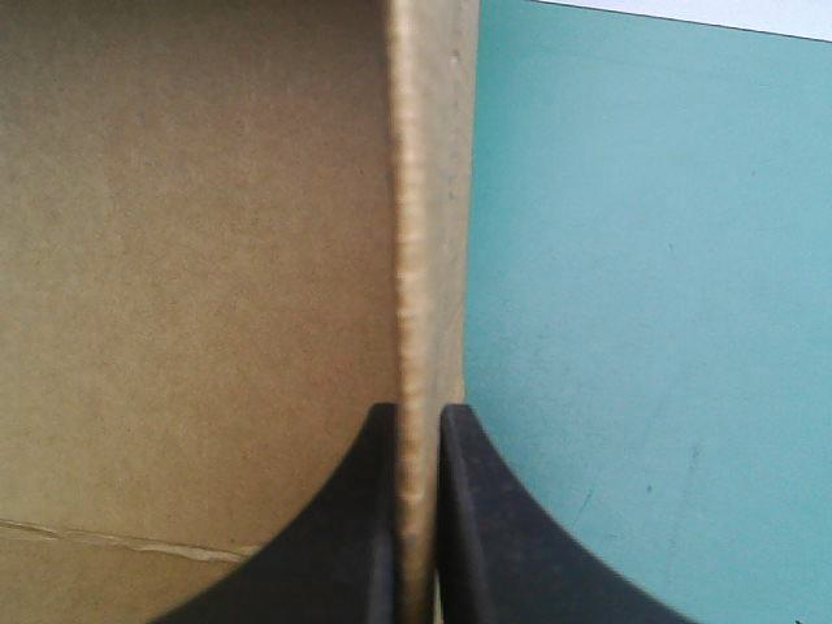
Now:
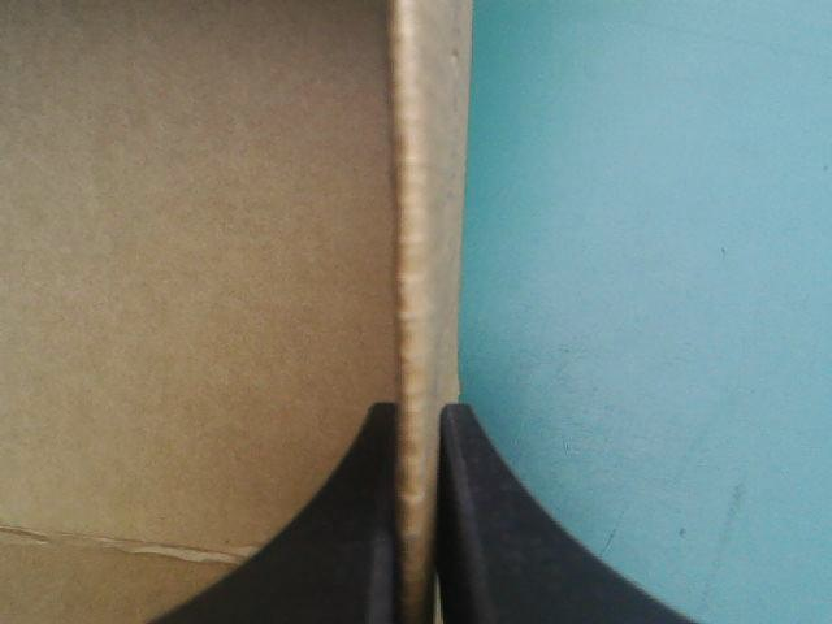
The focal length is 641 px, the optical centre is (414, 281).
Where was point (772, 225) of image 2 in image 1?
[712, 223]
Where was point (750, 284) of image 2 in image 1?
[696, 273]
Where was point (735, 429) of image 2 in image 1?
[689, 397]
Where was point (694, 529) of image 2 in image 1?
[659, 485]
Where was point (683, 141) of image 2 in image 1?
[632, 154]
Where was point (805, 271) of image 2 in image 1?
[741, 260]
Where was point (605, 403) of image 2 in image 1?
[576, 381]
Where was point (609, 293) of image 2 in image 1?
[575, 286]
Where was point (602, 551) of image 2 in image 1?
[580, 509]
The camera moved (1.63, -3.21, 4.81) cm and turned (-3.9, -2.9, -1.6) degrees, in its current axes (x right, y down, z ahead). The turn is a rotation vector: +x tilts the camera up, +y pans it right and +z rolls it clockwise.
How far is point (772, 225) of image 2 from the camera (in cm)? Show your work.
Match in image 1: (712, 223)
Lens distortion: small
Corrected for the turn = (712, 223) rotated by (3.9, 2.9, 1.6) degrees = (757, 186)
Shift in y = 186 - 225 = -39 px
Pixels from centre = 186 - 281 = -95 px
Depth = (focal length · move down - pixels from centre · move ahead) / shift = (641 · (-3.21) - (-95) · 4.81) / (-39) = (-2057.61 - (-456.95)) / (-39) = -1600.66 / (-39) = 41.0 cm
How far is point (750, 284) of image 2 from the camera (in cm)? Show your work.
Match in image 1: (696, 273)
Lens distortion: small
Corrected for the turn = (696, 273) rotated by (3.9, 2.9, 1.6) degrees = (737, 237)
Shift in y = 237 - 284 = -47 px
Pixels from centre = 237 - 281 = -44 px
Depth = (focal length · move down - pixels from centre · move ahead) / shift = (641 · (-3.21) - (-44) · 4.81) / (-47) = (-2057.61 - (-211.64)) / (-47) = -1845.97 / (-47) = 39.3 cm
